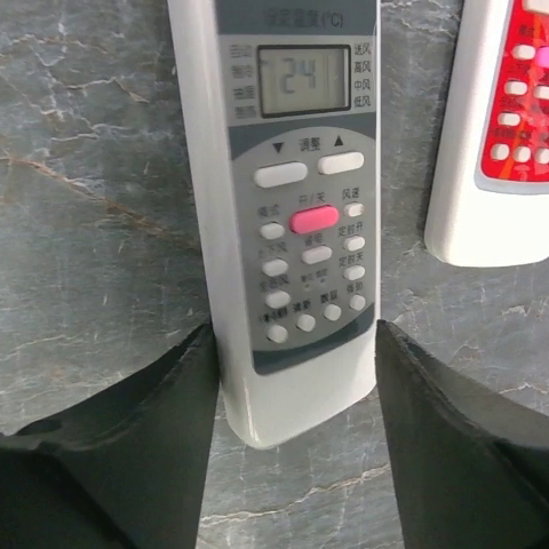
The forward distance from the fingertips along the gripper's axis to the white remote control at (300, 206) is 1.2 centimeters.
